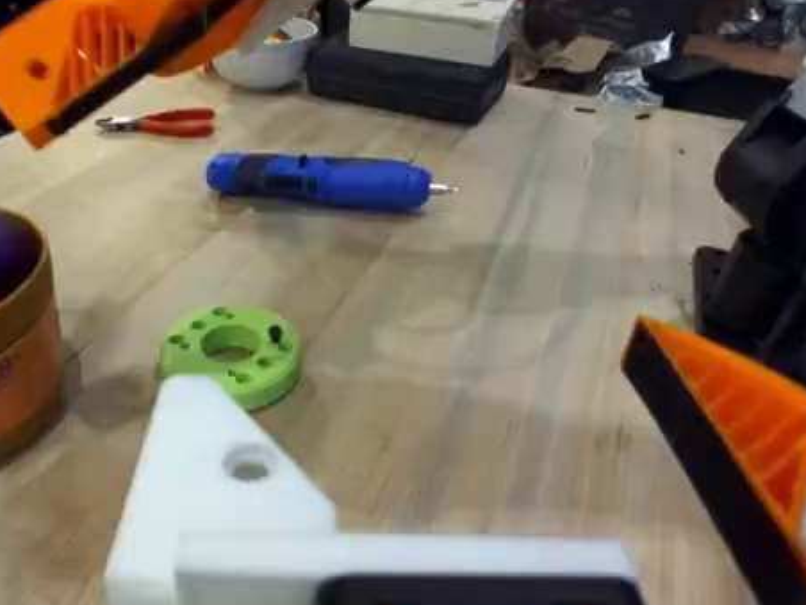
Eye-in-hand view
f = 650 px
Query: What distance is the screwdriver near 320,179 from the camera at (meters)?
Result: 0.578 meters
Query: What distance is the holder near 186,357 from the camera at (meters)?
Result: 0.396 meters
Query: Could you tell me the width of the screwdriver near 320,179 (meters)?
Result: 0.046 meters
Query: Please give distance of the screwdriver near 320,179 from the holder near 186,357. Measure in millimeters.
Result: 245 millimeters
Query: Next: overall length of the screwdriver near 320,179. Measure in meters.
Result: 0.235 meters
